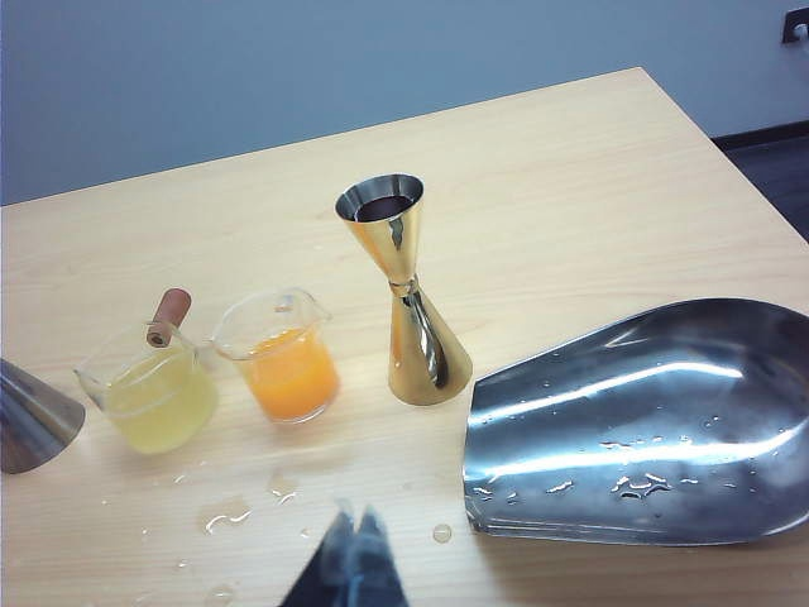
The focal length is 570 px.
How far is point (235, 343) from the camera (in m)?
0.334
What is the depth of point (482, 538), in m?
0.265
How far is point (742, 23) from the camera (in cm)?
163.6
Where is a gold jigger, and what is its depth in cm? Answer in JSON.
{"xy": [381, 209], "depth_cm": 27.5}
